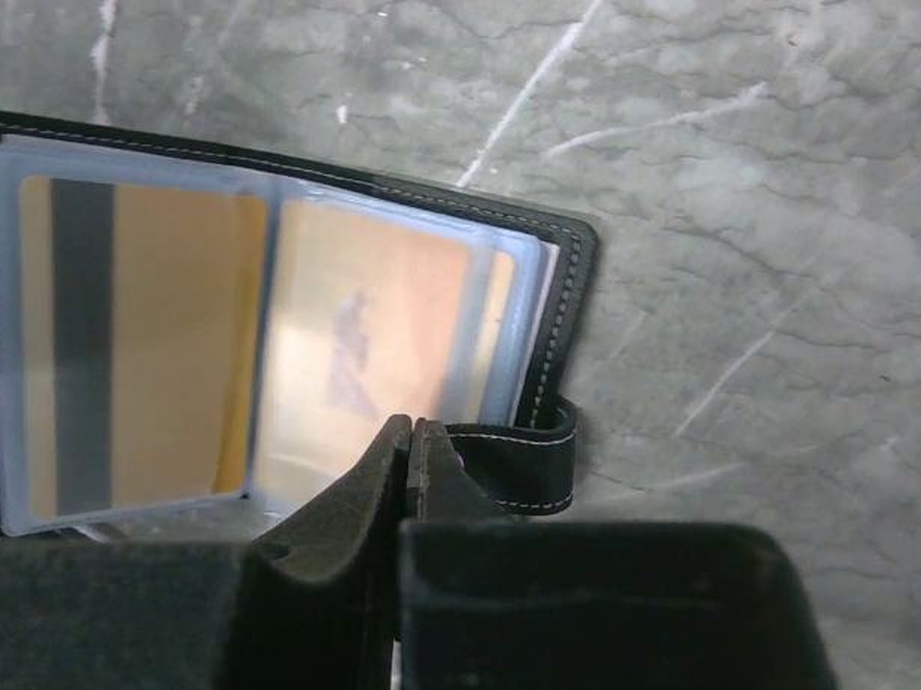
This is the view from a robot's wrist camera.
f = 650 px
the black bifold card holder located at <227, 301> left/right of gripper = left
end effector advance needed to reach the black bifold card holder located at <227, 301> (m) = 0.039
